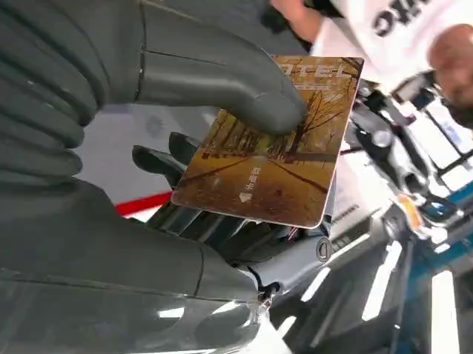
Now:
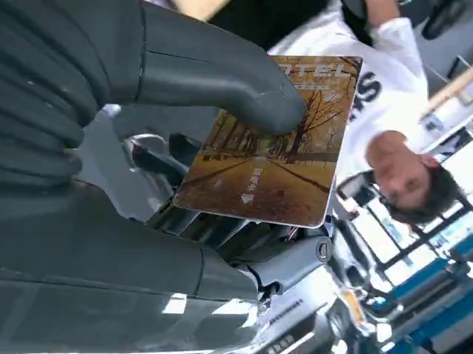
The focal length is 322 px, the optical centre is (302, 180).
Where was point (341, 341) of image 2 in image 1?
[395, 242]
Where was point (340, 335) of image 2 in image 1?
[395, 237]
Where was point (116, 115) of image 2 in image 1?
hidden
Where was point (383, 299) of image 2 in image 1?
[441, 205]
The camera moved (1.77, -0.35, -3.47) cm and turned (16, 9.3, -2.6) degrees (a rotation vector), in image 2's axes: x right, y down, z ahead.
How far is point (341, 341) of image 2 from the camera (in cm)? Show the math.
Same point in image 1: (395, 242)
Lens distortion: small
With the camera's turn undone = (395, 242) rotated by (-16, -9.3, 2.6) degrees = (341, 343)
Disparity in y = 343 − 341 = 2 px, too small to triangulate
Estimated depth ≈ 454.7 cm
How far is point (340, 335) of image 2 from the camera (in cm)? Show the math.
Same point in image 1: (395, 237)
Lens distortion: small
With the camera's turn undone = (395, 237) rotated by (-16, -9.3, 2.6) degrees = (341, 337)
Disparity in y = 337 − 335 = 2 px, too small to triangulate
Estimated depth ≈ 454.5 cm
